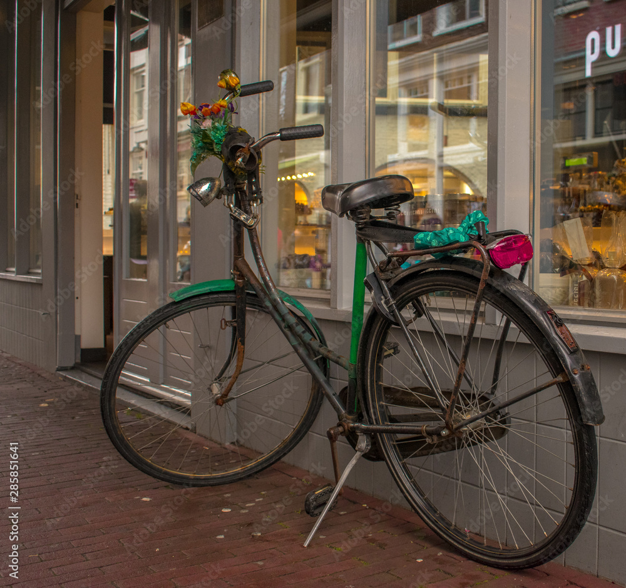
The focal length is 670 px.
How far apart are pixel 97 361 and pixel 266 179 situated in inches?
144

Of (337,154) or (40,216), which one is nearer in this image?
(337,154)

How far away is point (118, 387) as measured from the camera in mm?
3178

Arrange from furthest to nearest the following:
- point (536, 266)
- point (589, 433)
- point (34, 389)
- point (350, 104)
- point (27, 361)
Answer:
point (27, 361), point (34, 389), point (350, 104), point (536, 266), point (589, 433)

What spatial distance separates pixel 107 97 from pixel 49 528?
7300mm

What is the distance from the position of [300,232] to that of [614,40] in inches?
82.3

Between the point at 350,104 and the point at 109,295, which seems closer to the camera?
the point at 350,104

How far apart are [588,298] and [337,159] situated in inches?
58.2

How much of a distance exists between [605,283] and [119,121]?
15.3ft

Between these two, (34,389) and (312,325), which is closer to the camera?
(312,325)

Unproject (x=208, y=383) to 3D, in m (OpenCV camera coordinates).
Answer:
(-0.58, 0.49, 3.67)

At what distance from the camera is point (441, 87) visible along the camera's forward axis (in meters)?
4.97

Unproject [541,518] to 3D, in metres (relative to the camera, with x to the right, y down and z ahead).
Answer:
(0.88, 0.86, 2.57)

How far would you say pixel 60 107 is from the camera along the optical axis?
6.69 meters

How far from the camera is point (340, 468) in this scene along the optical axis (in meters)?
3.51

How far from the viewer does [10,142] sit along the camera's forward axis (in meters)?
8.73

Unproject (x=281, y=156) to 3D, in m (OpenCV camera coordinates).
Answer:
(-0.21, -0.90, 4.38)

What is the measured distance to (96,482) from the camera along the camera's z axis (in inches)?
139

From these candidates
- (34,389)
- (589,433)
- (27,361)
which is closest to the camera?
(589,433)

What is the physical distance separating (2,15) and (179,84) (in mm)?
4931

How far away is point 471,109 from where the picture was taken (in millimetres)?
4605

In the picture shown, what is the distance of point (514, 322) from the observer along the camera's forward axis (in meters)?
2.21

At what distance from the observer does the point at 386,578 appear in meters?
2.43
